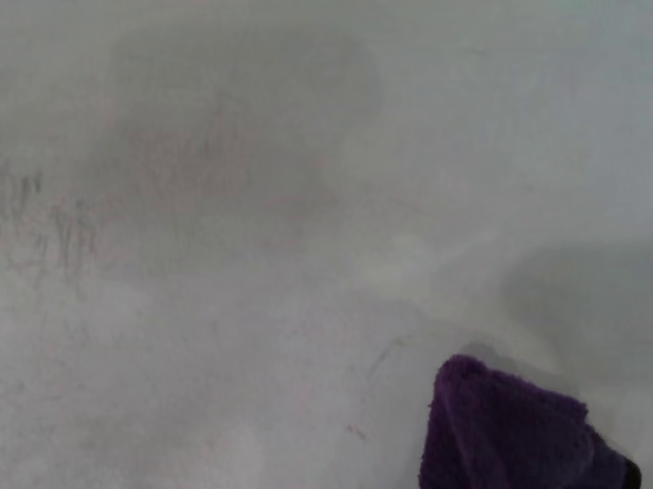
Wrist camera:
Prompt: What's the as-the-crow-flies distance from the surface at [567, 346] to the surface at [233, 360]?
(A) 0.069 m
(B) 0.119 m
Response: B

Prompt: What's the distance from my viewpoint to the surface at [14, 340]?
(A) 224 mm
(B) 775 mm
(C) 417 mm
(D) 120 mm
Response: A

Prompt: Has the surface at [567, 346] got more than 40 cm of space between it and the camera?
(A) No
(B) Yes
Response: A

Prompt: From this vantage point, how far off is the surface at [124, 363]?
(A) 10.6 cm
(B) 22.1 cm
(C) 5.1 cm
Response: B

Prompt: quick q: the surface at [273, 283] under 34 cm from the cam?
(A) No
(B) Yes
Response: B

